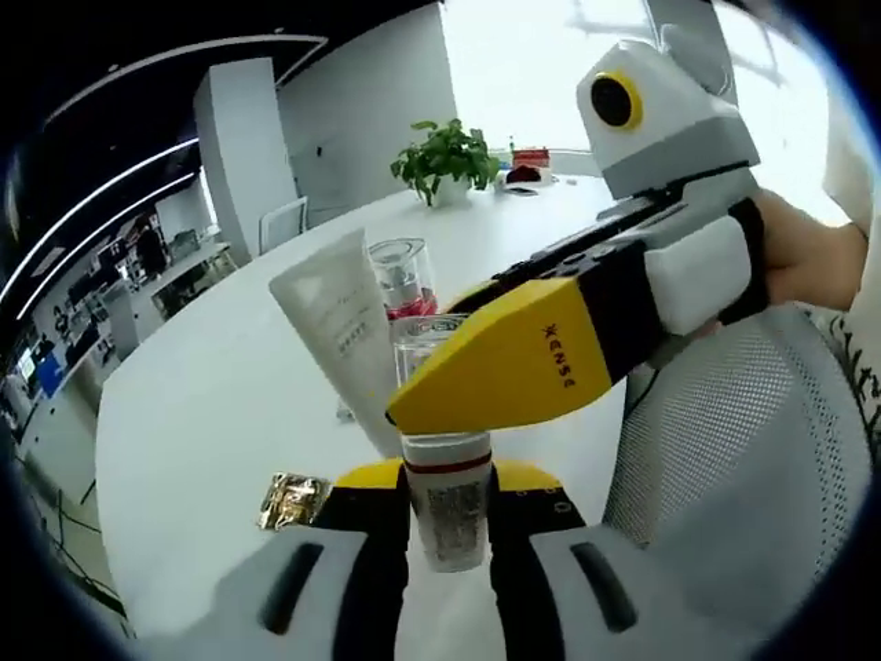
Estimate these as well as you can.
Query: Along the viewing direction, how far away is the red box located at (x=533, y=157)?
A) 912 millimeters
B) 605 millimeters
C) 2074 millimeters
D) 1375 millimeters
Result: D
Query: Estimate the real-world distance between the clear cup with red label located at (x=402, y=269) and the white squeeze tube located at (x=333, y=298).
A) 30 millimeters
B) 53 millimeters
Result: B
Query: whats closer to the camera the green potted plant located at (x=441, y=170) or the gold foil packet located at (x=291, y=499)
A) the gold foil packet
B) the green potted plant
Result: A
